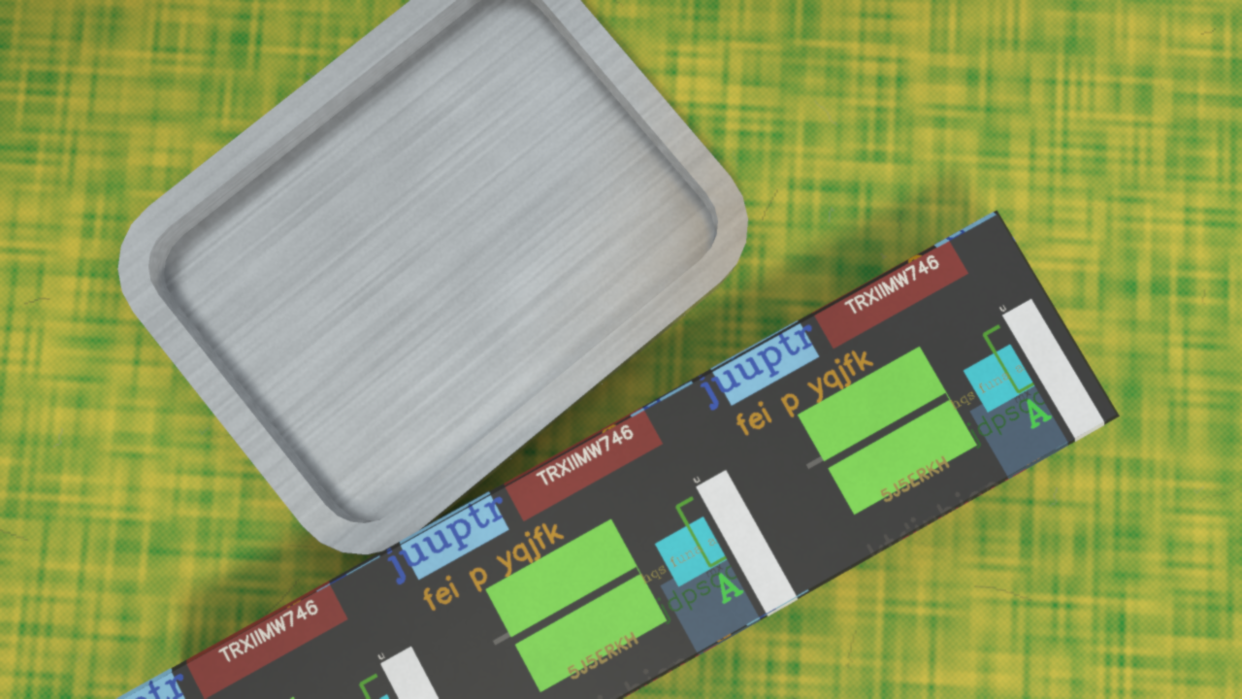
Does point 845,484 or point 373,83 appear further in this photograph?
point 373,83

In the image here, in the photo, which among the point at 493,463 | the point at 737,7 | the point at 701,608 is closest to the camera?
the point at 701,608

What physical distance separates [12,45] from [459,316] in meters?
0.126

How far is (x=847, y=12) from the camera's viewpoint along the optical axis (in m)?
0.262

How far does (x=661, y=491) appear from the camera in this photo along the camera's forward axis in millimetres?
215

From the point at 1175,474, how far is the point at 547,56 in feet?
0.569

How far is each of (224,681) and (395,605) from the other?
1.40 inches

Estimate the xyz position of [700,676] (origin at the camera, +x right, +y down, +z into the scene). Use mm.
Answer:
(18, 73, 247)

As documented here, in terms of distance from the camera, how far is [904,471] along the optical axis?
0.216m

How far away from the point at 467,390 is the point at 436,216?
0.041 metres

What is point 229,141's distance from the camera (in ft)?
0.849

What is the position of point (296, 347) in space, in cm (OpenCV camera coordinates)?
(-7.4, -0.1, 25.1)

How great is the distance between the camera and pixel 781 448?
216mm

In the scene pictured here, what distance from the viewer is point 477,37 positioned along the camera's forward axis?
258mm

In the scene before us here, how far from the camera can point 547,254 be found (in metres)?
0.253

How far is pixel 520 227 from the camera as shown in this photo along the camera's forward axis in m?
0.254

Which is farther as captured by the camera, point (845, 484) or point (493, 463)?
point (493, 463)
